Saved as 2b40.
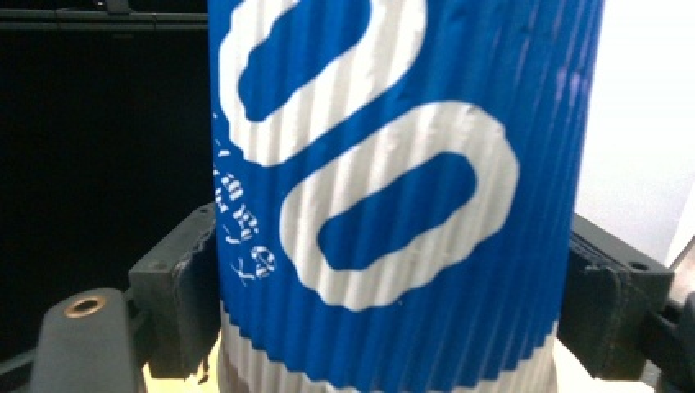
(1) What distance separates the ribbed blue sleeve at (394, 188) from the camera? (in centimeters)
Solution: ~5.1cm
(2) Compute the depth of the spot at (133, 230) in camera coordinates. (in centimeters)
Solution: ~99.3cm
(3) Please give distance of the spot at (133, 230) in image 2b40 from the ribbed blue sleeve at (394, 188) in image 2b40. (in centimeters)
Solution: ~112.4cm
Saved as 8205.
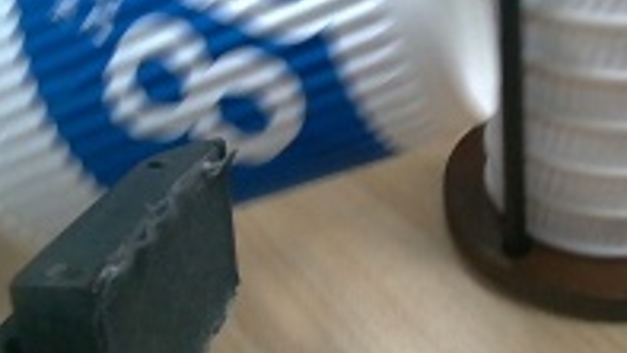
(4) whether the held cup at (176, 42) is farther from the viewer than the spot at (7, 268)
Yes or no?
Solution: no
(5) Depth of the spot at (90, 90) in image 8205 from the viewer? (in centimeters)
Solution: ~11.9cm
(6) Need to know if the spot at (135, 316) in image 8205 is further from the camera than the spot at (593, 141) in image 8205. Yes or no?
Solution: no
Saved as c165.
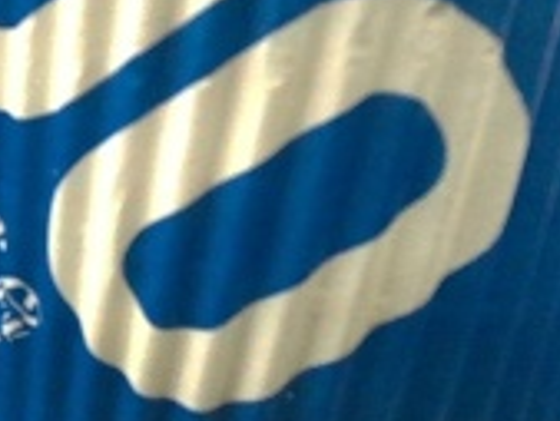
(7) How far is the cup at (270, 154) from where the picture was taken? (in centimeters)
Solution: ~5.1cm
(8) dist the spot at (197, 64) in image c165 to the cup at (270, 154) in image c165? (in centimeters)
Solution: ~0.8cm
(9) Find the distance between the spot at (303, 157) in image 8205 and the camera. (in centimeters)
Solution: ~11.9cm
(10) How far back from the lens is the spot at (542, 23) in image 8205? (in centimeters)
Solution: ~16.2cm
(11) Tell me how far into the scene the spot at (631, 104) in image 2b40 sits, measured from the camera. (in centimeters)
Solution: ~133.0cm
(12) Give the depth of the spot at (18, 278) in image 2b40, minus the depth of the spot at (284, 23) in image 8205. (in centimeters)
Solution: 76.7cm
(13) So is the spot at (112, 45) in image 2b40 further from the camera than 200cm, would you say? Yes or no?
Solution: no
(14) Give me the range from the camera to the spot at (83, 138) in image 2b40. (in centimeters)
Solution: ~85.4cm
